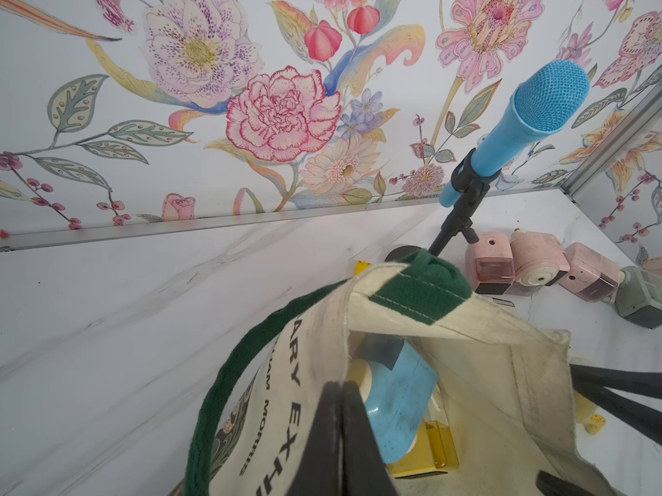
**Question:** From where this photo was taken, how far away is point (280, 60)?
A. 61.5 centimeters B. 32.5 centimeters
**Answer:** B

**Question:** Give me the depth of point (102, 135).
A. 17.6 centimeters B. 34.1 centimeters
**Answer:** B

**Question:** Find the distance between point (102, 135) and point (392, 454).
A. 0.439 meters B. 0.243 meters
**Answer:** A

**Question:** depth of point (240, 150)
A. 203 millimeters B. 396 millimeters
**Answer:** B

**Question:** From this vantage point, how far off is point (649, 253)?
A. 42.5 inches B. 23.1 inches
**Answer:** B

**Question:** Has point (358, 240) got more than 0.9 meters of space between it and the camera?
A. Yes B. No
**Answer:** B

